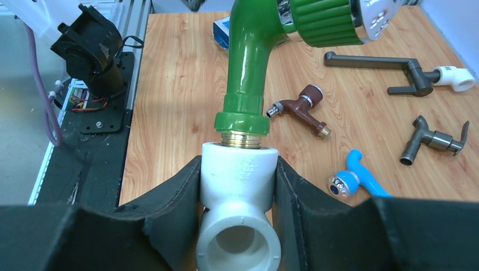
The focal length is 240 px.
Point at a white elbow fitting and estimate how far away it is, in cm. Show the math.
Location: (456, 77)
Opposite edges: (452, 87), (456, 67)
Span in pixels = sqrt((456 - 452)^2 + (87 - 67)^2) = 20 px
Physical span ≈ 3.7 cm
Distance from the camera = focal length * physical span / span in pixels = 240 * 3.7 / 20 = 44.4 cm
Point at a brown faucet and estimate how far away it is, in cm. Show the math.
Location: (296, 107)
Opposite edges: (299, 120), (313, 84)
Span in pixels = sqrt((313 - 299)^2 + (120 - 84)^2) = 39 px
Physical span ≈ 7.2 cm
Distance from the camera = focal length * physical span / span in pixels = 240 * 7.2 / 39 = 44.3 cm
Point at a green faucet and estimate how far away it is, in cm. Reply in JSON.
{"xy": [326, 22], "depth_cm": 8.8}
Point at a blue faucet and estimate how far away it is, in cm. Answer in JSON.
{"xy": [344, 182], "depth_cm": 34.9}
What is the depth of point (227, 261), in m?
0.097
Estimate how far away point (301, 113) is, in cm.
43.0
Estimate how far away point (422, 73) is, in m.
0.478
